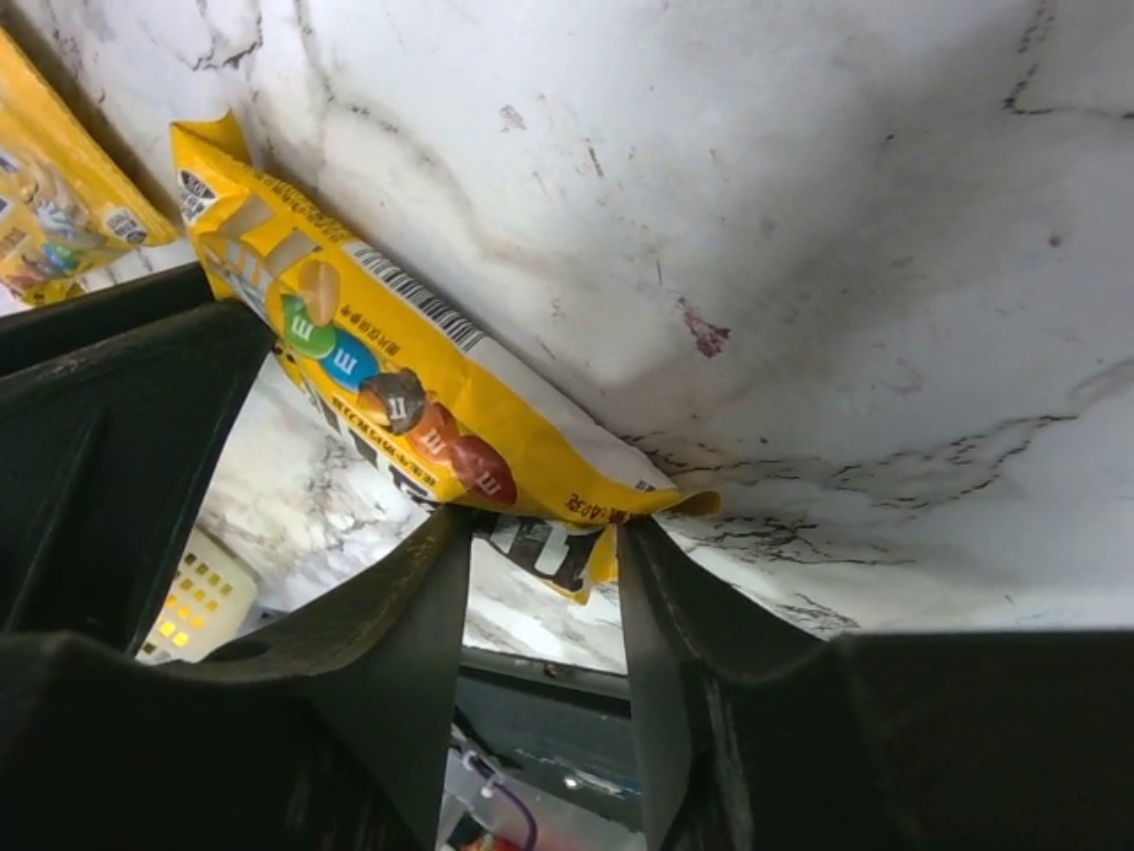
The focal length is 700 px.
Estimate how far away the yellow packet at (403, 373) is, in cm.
13.7
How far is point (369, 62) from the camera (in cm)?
10.7
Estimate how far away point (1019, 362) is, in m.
0.08
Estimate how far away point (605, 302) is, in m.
0.12
